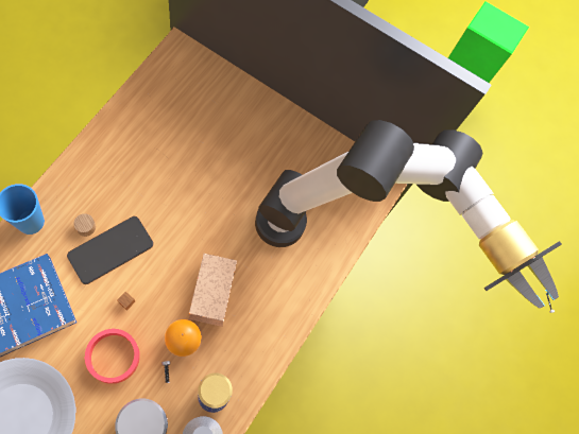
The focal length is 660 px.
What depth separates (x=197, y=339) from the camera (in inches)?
43.91

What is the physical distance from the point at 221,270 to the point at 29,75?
57.53 inches

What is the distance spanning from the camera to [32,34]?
229.6cm

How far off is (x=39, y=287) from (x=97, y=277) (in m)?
0.100

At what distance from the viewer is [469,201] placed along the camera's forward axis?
37.43 inches

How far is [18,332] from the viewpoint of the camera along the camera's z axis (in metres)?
1.099

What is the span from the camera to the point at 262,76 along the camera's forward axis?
1335 millimetres

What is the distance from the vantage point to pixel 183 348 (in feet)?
3.621

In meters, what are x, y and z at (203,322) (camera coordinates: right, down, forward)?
(-0.154, 0.188, 1.169)

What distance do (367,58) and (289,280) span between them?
1.375 feet

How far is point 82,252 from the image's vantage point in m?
1.180

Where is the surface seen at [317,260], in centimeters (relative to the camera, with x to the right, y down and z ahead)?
(5.1, 8.2, 124.2)

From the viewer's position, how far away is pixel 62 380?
108.7 cm
